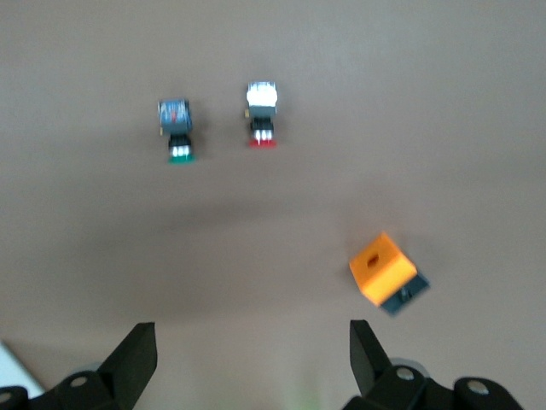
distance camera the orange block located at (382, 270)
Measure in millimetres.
431

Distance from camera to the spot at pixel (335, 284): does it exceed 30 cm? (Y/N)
Y.

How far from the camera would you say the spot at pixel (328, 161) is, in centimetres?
45.3

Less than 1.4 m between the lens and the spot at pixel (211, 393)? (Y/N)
Y.

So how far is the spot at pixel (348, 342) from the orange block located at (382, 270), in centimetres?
19.5

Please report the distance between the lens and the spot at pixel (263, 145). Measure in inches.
17.0

